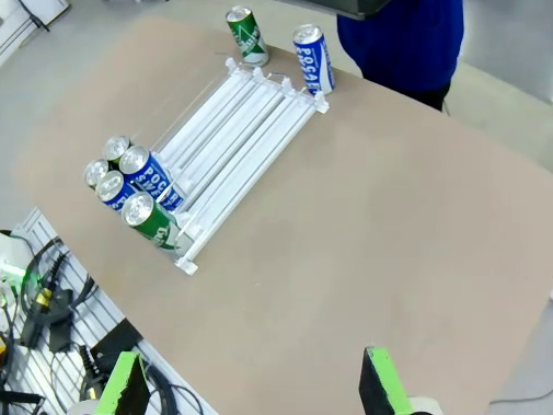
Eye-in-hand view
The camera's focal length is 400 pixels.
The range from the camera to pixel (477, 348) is 46.0cm.
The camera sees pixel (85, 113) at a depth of 90.2cm.
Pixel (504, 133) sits 156.3cm from the camera.
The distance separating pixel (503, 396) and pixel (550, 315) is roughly 35.0cm.
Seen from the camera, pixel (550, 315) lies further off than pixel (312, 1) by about 60.8cm.
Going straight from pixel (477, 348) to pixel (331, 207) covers 30.1cm.
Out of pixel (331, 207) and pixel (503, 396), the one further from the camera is pixel (503, 396).
